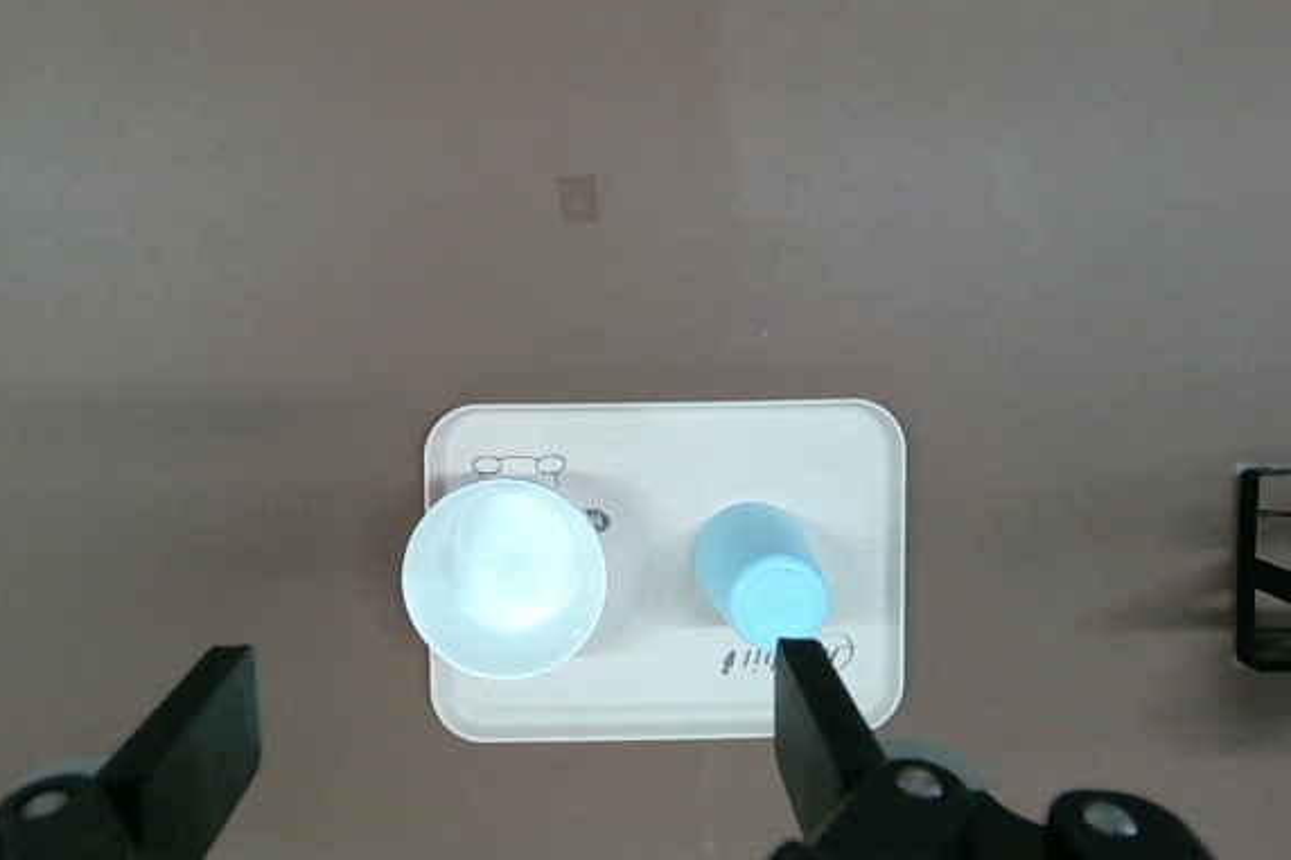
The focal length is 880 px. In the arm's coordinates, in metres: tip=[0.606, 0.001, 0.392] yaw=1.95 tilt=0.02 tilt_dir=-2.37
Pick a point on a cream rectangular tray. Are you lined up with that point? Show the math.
Cream rectangular tray: pixel (666, 669)
Where the gripper would land: (566, 384)
Error right in the picture ≈ 0.061 m
Error up in the picture ≈ -0.188 m
Picture right, in the arm's axes = (cos(yaw), sin(yaw)) = (cos(1.95), sin(1.95)) = (-0.370, 0.929)
Picture up, in the arm's axes = (-sin(yaw), cos(yaw)) = (-0.929, -0.370)
Move = error right · picture right + error up · picture up = 0.061 · (-0.370, 0.929) + (-0.188) · (-0.929, -0.370) = (0.152, 0.126) m
Target = tip + move = (0.606, 0.001) + (0.152, 0.126) = (0.758, 0.127) m
Distance to move = √(0.152² + 0.126²) = 0.197 m
Lined up (within 0.02 m)? 0.197 ≥ 0.02, so no
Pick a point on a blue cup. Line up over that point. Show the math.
Blue cup: pixel (757, 567)
Where the gripper would land: (566, 384)
Error right in the picture ≈ 0.104 m
Error up in the picture ≈ -0.093 m
Picture right, in the arm's axes = (cos(yaw), sin(yaw)) = (cos(1.95), sin(1.95)) = (-0.370, 0.929)
Picture up, in the arm's axes = (-sin(yaw), cos(yaw)) = (-0.929, -0.370)
Move = error right · picture right + error up · picture up = 0.104 · (-0.370, 0.929) + (-0.093) · (-0.929, -0.370) = (0.048, 0.131) m
Target = tip + move = (0.606, 0.001) + (0.048, 0.131) = (0.654, 0.132) m
Distance to move = √(0.048² + 0.131²) = 0.140 m
Lined up to begin with (within 0.02 m)? 0.140 ≥ 0.02, so no
